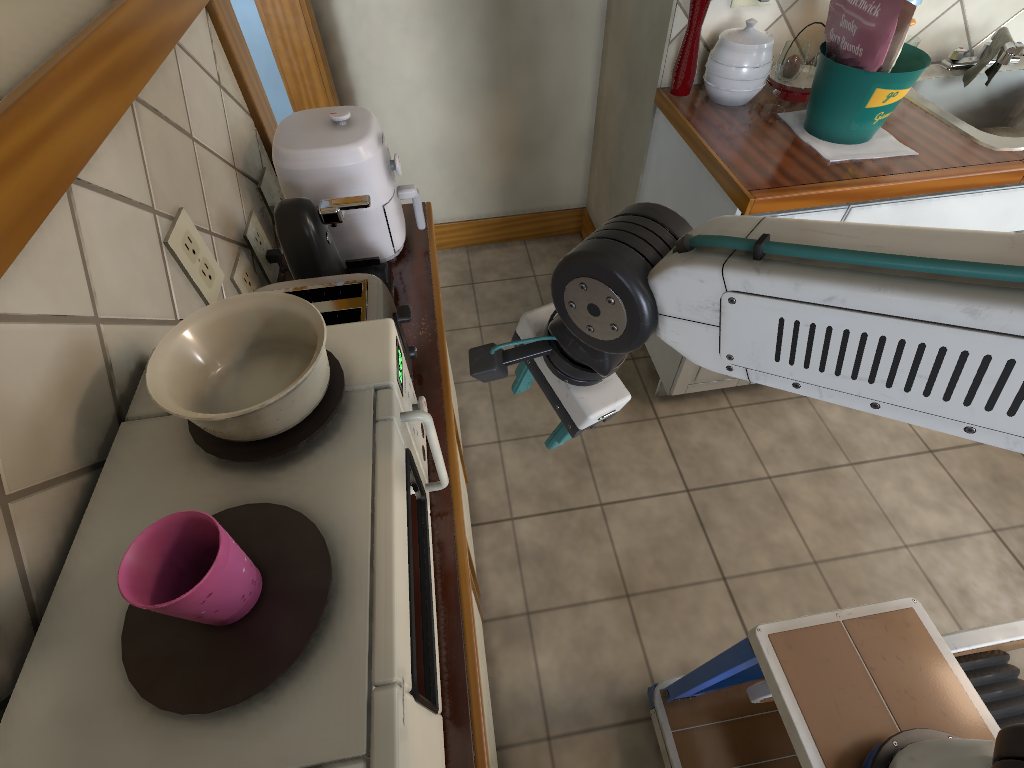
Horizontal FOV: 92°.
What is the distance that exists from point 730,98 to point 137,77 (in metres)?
1.434

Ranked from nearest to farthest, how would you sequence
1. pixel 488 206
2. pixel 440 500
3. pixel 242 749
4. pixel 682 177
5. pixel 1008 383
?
1. pixel 1008 383
2. pixel 242 749
3. pixel 440 500
4. pixel 682 177
5. pixel 488 206

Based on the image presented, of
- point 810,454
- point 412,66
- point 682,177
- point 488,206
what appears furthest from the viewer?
point 488,206

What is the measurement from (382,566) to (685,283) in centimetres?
32.8

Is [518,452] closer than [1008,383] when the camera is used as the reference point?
No

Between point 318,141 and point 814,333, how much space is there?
91.8cm

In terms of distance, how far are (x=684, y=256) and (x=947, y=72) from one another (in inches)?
80.16

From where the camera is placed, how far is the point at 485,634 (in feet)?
4.713

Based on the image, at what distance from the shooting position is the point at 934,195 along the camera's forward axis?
4.177 feet

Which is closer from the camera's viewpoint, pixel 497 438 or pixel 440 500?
pixel 440 500

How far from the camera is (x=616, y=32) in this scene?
181.1 centimetres

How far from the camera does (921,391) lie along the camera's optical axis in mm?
223

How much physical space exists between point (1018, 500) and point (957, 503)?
20.6 cm

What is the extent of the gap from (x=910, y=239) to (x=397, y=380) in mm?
467

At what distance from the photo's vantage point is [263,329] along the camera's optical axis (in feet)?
1.732

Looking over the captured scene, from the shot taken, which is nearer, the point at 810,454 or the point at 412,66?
the point at 810,454

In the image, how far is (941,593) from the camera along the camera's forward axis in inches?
58.12

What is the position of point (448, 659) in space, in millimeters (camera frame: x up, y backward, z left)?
(-338, -605, 78)

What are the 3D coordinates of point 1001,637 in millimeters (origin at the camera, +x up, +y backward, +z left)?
(-376, -731, -726)

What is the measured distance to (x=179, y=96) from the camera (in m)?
0.760

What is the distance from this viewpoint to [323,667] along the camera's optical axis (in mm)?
372

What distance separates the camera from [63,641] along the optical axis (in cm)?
38.7

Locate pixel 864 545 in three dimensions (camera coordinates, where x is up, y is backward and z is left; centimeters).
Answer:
(-51.5, -157.0, -112.3)
